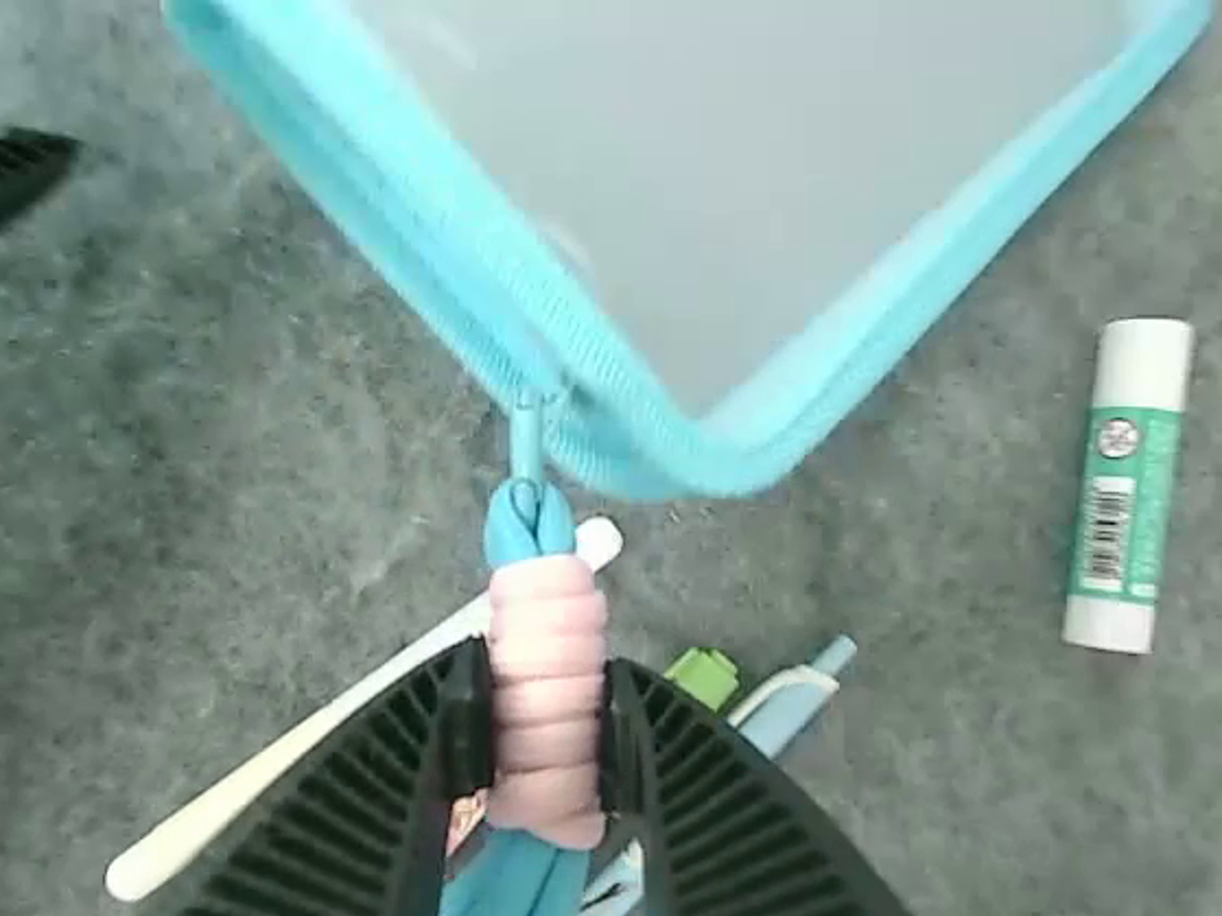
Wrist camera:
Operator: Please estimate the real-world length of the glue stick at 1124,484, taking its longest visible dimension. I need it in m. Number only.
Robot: 0.082
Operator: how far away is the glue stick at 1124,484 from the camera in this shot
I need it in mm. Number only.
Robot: 240
